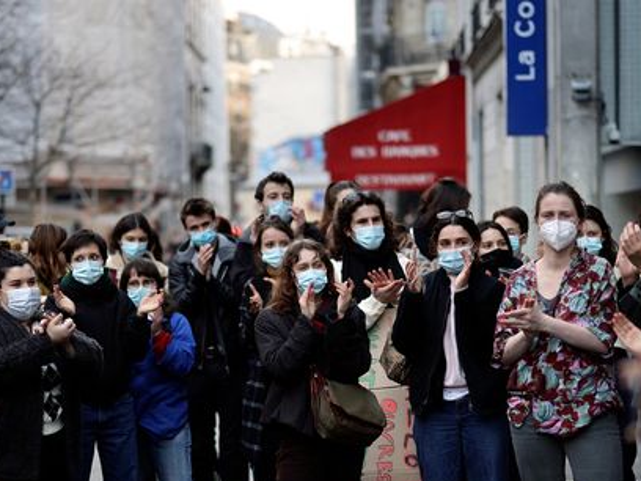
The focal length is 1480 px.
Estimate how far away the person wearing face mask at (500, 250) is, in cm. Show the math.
Endpoints: (480, 223), (508, 277)
Physical size: about 35.6 cm
Size in pixels = sqrt((508 - 480)^2 + (277 - 223)^2) = 61 px
Depth = focal length * physical size / size in pixels = 1480 * 35.6 / 61 = 863.7 cm
